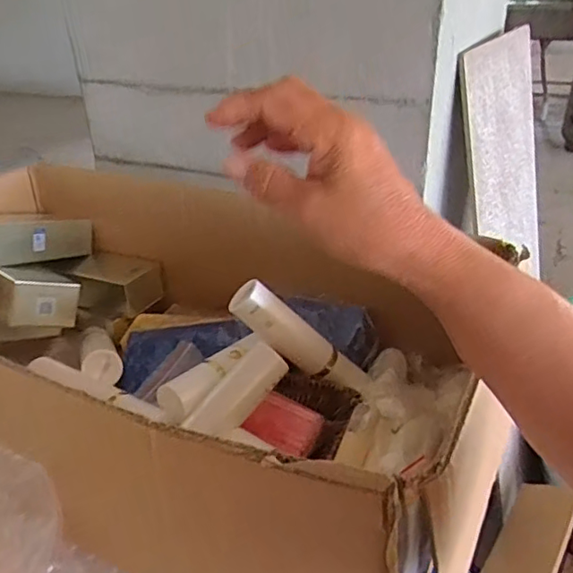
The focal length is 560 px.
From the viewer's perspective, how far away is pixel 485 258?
0.923ft

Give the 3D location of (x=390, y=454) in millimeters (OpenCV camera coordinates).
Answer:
(86, 139, 465)

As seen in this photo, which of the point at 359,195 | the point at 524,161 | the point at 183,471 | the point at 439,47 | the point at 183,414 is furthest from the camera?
the point at 524,161

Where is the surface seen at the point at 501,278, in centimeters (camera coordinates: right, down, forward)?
(10.6, -0.4, 27.7)

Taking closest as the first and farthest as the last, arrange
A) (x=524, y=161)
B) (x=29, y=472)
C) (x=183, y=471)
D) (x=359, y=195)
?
(x=359, y=195) → (x=183, y=471) → (x=29, y=472) → (x=524, y=161)

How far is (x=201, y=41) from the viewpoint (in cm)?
81.7

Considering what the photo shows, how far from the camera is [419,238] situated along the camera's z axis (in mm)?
280

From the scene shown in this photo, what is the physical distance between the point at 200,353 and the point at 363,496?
359 millimetres

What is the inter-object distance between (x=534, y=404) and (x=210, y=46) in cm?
71.1

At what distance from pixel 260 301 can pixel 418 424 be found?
0.195 meters

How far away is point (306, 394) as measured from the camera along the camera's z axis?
0.596 metres

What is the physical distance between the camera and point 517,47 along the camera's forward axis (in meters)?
1.081

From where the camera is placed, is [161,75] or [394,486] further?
[161,75]

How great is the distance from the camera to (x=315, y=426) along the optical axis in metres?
0.541

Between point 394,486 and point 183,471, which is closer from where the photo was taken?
point 394,486

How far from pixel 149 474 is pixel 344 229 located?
0.684 ft

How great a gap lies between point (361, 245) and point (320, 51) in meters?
0.582

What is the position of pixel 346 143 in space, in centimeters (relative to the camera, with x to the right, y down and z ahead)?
(2.9, -7.0, 27.7)

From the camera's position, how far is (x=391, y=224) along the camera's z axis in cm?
27.8

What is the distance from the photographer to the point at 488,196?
0.955 metres

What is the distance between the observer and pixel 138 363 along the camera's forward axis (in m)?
0.613

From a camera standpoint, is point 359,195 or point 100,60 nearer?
point 359,195

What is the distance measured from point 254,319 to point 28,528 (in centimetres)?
25.9
